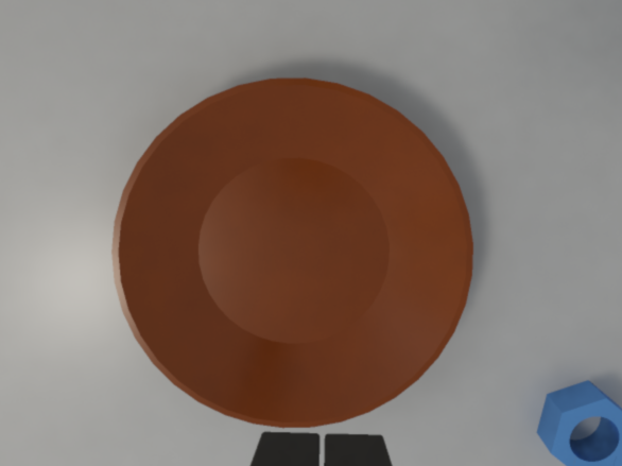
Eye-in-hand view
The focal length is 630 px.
Does the gap between the lens and the nut at <594, 446> exceed 160 mm?
Answer:
yep
The plate at <292, 253> from the nut at <594, 446>, distance in millimetres? Reply in plain English.
Answer:
The distance separating the plate at <292, 253> and the nut at <594, 446> is roughly 184 mm.
How far is point <286, 97> to point <35, 187> in millimetres? Reply in plain English.
Answer:
From point <286, 97> to point <35, 187> it is 130 mm.
Tell me the distance between point <324, 337> and point <575, 228>. In millimetres, please. Reply in plain English.
Answer:
Between point <324, 337> and point <575, 228>, the distance is 134 mm.
Please tell me the depth of point <466, 126> as seen from the camera. In millimetres, please. Reply in plain English.
Answer:
Relative to the camera, point <466, 126> sits at a depth of 294 mm.
How far off is point <35, 187> from whoever took this picture in millimetres? Reply in plain English.
Answer:
Along the camera's viewing axis, point <35, 187> is 300 mm out.
i need the depth for the plate at <292, 253>
In millimetres, please. Reply in plain English.
Answer:
Looking through the camera, the plate at <292, 253> is about 303 mm away.
